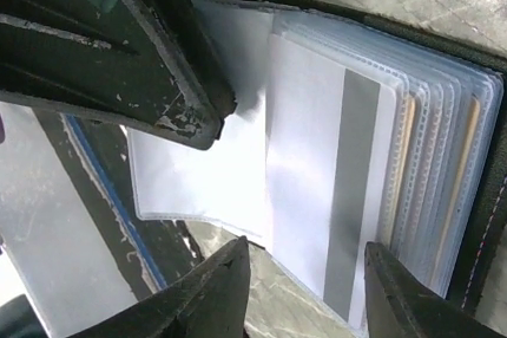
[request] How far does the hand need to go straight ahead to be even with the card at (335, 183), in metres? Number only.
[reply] 0.018
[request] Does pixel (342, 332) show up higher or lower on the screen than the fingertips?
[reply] lower
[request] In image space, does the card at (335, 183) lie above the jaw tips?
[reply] yes
